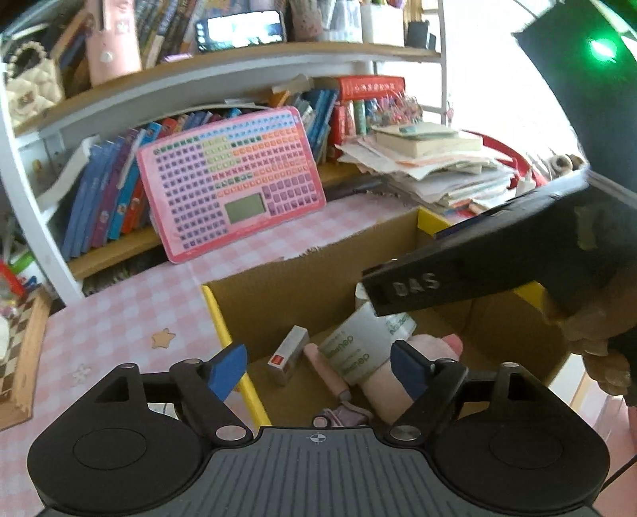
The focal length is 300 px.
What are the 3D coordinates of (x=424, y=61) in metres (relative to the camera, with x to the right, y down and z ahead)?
(0.275, -0.559, 0.595)

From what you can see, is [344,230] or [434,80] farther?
[434,80]

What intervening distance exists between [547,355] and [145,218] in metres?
0.649

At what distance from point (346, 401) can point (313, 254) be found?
133mm

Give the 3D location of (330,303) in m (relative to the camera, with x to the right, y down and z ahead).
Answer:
(0.012, 0.030, 0.316)

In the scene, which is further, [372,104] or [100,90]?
[372,104]

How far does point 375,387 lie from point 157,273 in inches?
16.18

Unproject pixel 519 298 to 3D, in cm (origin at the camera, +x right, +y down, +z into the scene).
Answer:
(17.9, 2.1, 22.2)

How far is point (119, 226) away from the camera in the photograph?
1.577ft

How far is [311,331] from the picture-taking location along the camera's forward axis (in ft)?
1.072

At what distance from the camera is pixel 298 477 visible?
0.156 feet

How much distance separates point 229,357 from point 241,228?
42.5cm

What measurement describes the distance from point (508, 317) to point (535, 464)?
24.3 cm

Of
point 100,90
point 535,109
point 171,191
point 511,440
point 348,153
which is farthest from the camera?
point 535,109

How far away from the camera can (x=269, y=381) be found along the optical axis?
28.9 cm

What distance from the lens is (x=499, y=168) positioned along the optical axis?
0.551m

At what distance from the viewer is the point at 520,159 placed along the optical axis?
871 mm

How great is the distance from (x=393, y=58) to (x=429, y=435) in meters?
0.833

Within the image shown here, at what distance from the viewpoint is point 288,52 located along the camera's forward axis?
42.6 centimetres

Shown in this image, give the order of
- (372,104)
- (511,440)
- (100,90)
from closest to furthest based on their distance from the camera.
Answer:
(511,440) < (100,90) < (372,104)

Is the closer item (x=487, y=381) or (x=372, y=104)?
(x=487, y=381)

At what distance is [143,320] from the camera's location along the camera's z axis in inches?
14.64

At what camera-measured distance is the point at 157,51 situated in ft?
1.165
